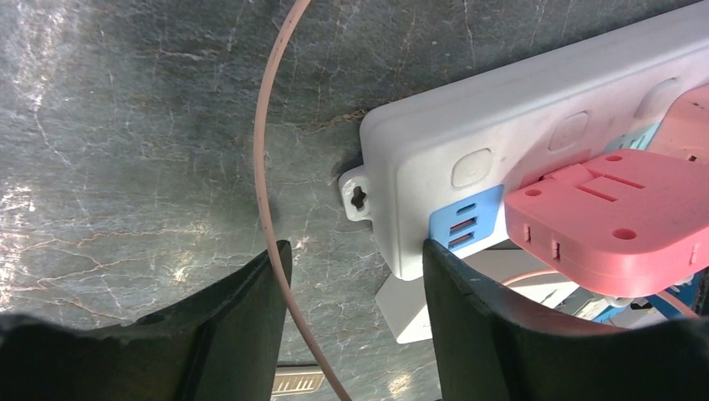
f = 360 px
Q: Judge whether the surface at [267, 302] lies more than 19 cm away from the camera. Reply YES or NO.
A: NO.
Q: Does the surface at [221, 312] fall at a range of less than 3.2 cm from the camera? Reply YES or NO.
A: NO.
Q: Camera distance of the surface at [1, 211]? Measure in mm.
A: ~105 mm.
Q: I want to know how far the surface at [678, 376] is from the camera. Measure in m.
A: ~0.034 m.
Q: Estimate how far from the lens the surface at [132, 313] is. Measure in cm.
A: ~15.4 cm.
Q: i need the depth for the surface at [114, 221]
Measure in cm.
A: ~12.1 cm.
